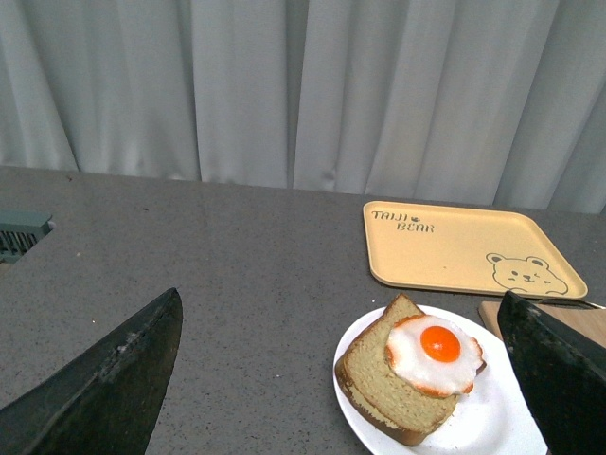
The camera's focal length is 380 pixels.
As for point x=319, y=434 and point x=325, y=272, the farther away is point x=325, y=272.
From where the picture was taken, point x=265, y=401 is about 0.37 m away.
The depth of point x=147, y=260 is 0.55 m.
